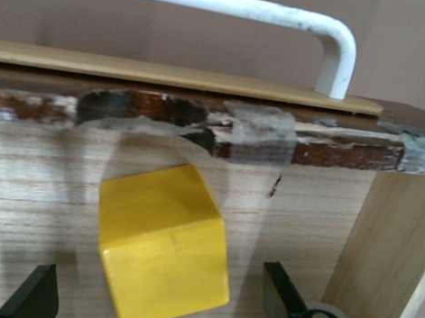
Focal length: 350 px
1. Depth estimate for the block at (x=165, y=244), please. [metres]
Approximately 0.135 metres.
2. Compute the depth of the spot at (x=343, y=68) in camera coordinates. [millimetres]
That's 141 millimetres.
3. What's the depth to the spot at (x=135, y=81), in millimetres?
Approximately 107 millimetres.
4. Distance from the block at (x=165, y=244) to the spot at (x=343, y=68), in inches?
The distance is about 3.9 inches.
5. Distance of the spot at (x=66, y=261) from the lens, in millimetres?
The depth is 183 millimetres.
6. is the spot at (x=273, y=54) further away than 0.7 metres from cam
No
